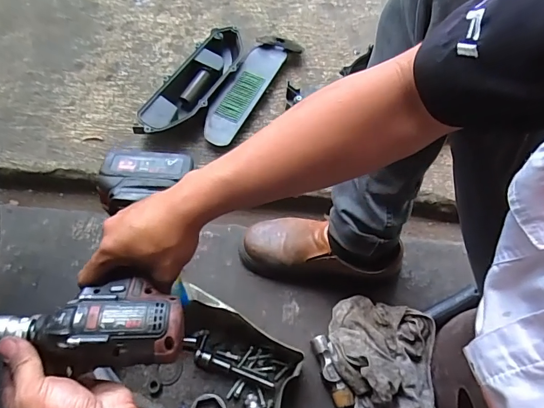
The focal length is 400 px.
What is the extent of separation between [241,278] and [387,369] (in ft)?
0.911

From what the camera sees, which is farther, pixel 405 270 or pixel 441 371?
pixel 405 270

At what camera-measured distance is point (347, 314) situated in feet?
2.237

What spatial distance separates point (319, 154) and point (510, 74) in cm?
15.8

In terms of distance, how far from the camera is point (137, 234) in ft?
1.234

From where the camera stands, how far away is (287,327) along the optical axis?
68.5cm

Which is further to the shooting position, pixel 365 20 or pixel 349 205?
pixel 365 20

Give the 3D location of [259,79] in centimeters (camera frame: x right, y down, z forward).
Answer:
(-2.9, -30.0, 93.4)

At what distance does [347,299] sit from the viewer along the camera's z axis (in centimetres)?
69.4

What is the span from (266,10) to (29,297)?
35.62 inches

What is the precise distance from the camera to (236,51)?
3.275 feet

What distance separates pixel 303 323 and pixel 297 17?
818mm

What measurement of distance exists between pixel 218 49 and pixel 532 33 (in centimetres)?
84.2

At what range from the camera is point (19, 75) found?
1.000 metres

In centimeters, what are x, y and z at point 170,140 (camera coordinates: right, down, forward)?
(-22.8, -14.5, 88.5)

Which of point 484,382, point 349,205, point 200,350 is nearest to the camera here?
point 484,382

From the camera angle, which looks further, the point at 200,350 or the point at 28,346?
the point at 200,350

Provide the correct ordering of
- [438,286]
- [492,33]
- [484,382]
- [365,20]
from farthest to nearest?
[365,20]
[438,286]
[484,382]
[492,33]

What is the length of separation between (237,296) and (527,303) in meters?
0.482

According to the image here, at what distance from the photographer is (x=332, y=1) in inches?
43.19

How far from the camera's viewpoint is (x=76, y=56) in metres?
1.020

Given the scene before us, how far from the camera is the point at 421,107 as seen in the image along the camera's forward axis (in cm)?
33.1

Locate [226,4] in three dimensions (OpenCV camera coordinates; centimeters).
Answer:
(-13.1, -57.5, 110.6)
